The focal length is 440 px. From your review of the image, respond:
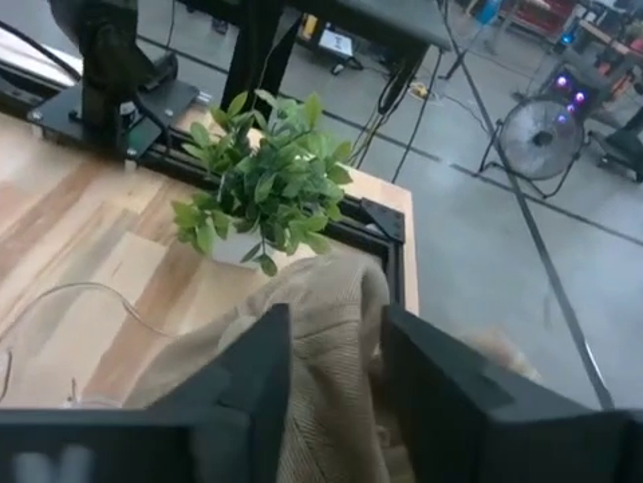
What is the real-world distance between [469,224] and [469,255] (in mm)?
286

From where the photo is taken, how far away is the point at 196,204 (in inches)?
14.12

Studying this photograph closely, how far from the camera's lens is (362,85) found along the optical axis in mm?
3352

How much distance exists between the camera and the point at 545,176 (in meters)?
2.933

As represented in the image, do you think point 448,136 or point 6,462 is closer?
point 6,462

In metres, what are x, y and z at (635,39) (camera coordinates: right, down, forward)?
(2.587, -1.665, 3.737)

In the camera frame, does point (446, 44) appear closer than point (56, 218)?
No

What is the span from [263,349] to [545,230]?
2963 mm

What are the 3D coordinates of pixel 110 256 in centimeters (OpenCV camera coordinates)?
(-19.3, 1.4, 38.5)

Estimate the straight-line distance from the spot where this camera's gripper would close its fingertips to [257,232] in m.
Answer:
0.266

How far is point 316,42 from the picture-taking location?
10.907ft

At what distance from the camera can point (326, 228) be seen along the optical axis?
51.0cm

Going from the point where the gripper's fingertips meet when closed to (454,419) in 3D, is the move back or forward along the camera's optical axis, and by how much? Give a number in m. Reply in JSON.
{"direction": "back", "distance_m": 0.041}

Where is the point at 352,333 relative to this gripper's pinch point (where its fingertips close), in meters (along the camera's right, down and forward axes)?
(0.004, 0.004, 0.000)

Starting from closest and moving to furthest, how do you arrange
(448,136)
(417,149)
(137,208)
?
1. (137,208)
2. (417,149)
3. (448,136)

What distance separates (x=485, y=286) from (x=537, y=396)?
2147 mm

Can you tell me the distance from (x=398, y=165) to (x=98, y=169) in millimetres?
2315

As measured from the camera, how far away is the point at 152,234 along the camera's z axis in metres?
0.423

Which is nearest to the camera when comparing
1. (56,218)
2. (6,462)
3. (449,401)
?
(6,462)

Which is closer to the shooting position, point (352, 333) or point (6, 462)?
point (6, 462)

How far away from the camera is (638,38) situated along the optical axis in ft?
12.213

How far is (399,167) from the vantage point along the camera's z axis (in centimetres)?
262.8

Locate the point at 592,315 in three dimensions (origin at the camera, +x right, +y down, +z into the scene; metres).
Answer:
(1.341, 0.369, 2.224)

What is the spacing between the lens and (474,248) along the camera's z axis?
2.276 meters

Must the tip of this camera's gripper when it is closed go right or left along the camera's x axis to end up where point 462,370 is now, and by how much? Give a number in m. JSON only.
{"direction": "right", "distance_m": 0.019}

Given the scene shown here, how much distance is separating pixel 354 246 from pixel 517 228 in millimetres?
2347

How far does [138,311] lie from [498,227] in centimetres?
246.8
